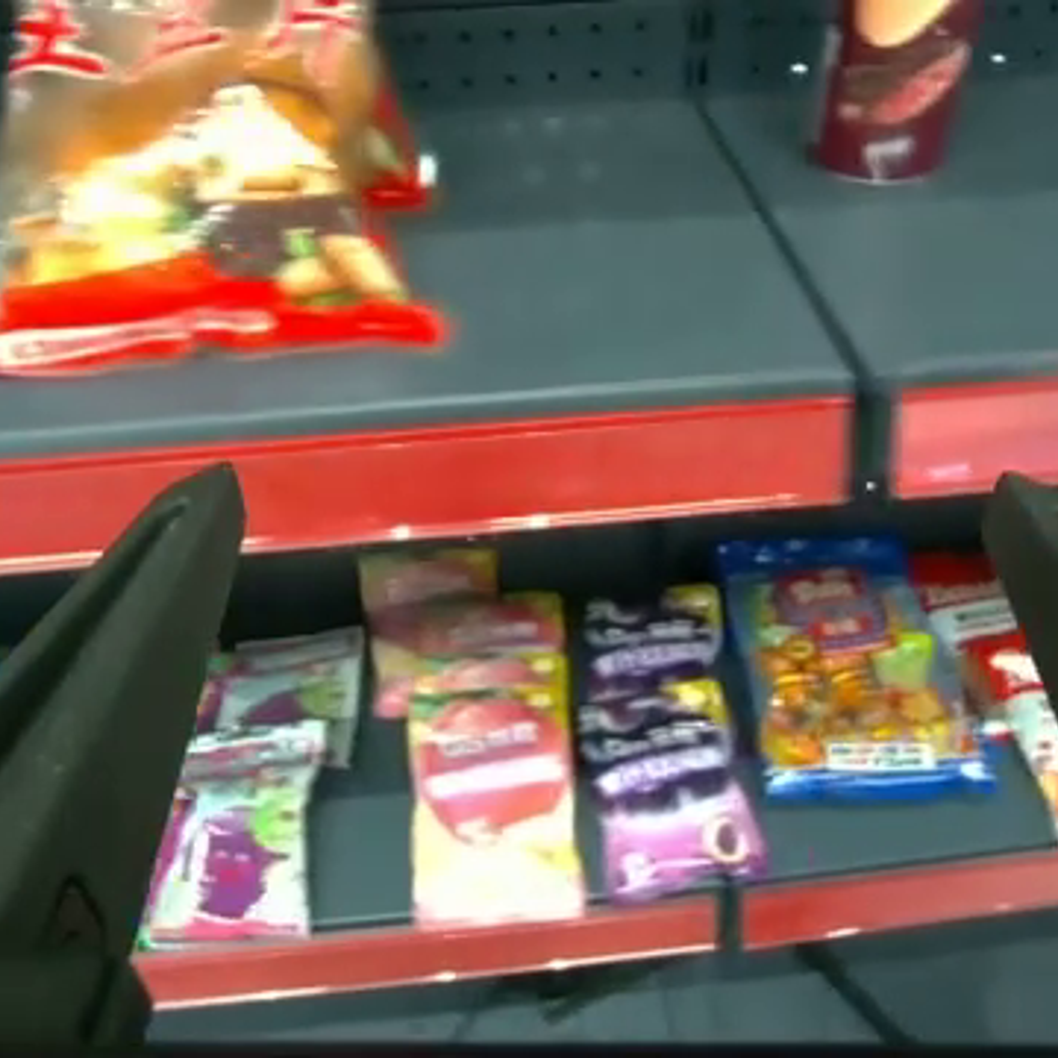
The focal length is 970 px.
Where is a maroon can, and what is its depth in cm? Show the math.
Pixel: (897, 86)
Endpoints: (824, 71), (957, 98)
Size in the image = sqrt((957 - 824)**2 + (98 - 71)**2) = 136 px
Real size ~ 6.2 cm
Distance from the camera = focal length * real size / size in the image = 970 * 6.2 / 136 = 44.2 cm
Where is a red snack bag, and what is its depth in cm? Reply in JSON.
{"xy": [183, 192], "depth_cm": 35.4}
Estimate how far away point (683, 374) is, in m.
0.350
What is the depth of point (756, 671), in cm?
71.7
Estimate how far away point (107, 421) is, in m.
0.343
